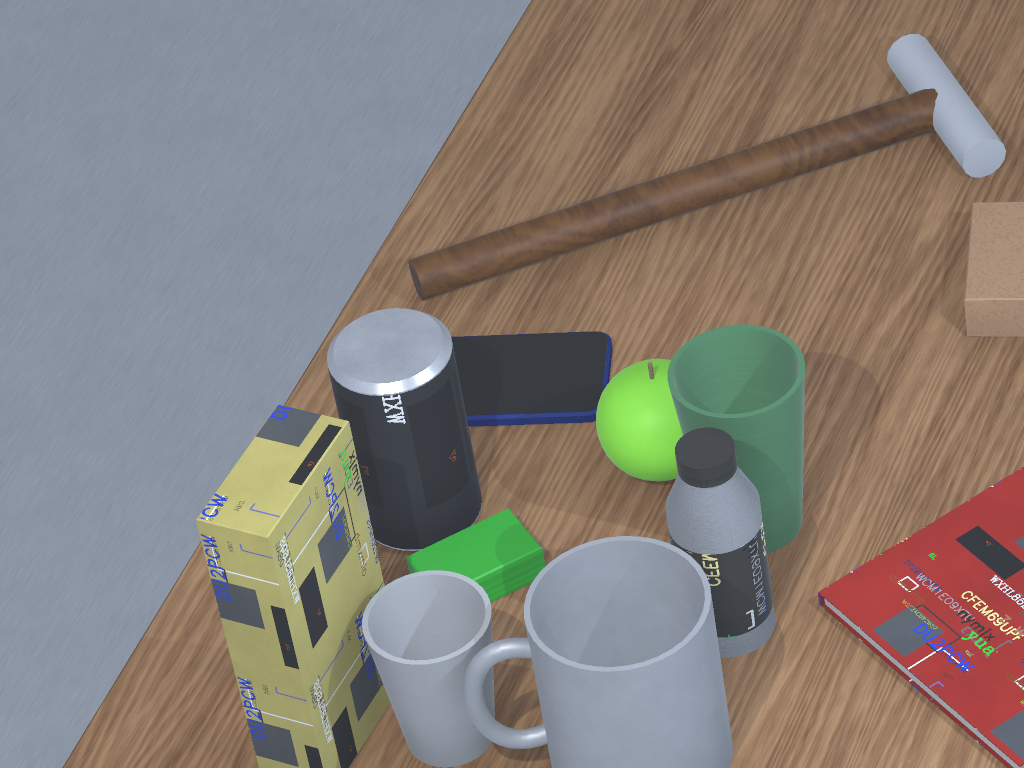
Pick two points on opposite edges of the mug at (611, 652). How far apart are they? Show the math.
True span ≈ 11.8 cm
Edges: (478, 652), (719, 652)
Span in pixels = 719 - 478 = 241 px
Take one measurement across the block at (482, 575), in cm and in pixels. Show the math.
True span ≈ 4.1 cm
Edges: (461, 531), (494, 600)
Span in pixels = sqrt((494 - 461)^2 + (600 - 531)^2) = 76 px
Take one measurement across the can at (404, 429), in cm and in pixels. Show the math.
True span ≈ 13.0 cm
Edges: (381, 310), (428, 545)
Span in pixels = sqrt((428 - 381)^2 + (545 - 310)^2) = 240 px
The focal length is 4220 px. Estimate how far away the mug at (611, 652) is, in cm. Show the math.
Depth = focal length * true span / span in pixels = 4220 * 11.8 / 241 = 206.6 cm
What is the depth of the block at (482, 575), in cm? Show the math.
Depth = focal length * true span / span in pixels = 4220 * 4.1 / 76 = 227.7 cm
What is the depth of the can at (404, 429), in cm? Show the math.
Depth = focal length * true span / span in pixels = 4220 * 13.0 / 240 = 228.6 cm
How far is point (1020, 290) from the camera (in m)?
2.30
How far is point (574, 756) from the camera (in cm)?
207.0
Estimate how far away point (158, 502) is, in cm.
334.5
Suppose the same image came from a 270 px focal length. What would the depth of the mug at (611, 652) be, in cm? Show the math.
Depth = focal length * true span / span in pixels = 270 * 11.8 / 241 = 13.2 cm
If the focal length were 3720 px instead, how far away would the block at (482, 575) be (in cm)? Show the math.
Depth = focal length * true span / span in pixels = 3720 * 4.1 / 76 = 200.7 cm
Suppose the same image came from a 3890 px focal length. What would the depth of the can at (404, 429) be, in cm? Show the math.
Depth = focal length * true span / span in pixels = 3890 * 13.0 / 240 = 210.7 cm
